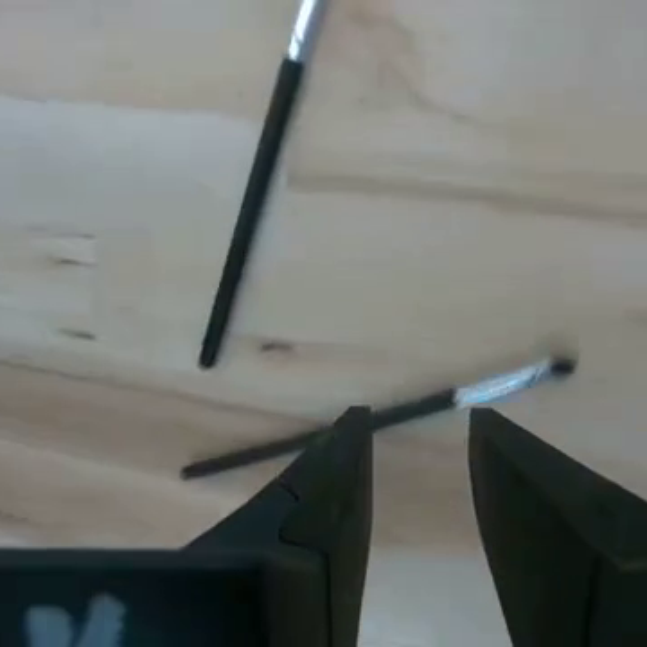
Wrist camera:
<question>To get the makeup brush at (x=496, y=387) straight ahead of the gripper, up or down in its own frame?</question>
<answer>down</answer>
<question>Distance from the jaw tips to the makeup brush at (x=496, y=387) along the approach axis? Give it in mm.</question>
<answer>69 mm</answer>
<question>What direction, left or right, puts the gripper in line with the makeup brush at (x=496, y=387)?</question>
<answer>right</answer>
